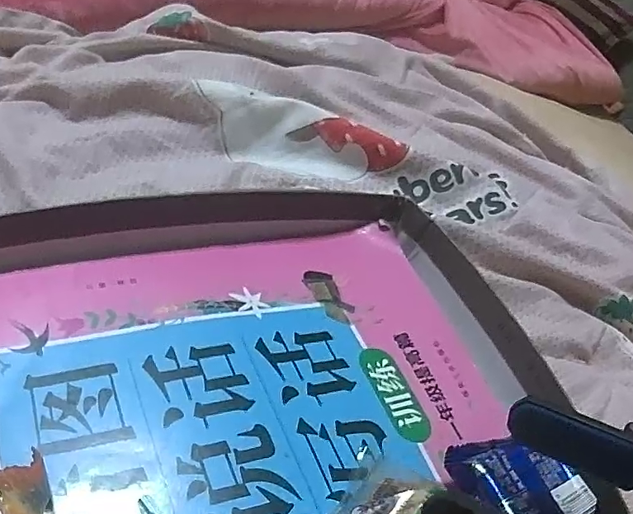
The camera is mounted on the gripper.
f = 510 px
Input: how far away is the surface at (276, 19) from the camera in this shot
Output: 65.9 centimetres.
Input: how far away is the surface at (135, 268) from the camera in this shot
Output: 23.4 centimetres.
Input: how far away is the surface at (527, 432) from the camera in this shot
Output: 16.2 centimetres.
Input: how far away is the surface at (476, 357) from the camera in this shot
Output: 25.6 centimetres.
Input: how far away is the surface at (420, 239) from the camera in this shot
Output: 30.3 centimetres.
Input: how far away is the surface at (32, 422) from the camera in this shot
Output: 15.7 centimetres.
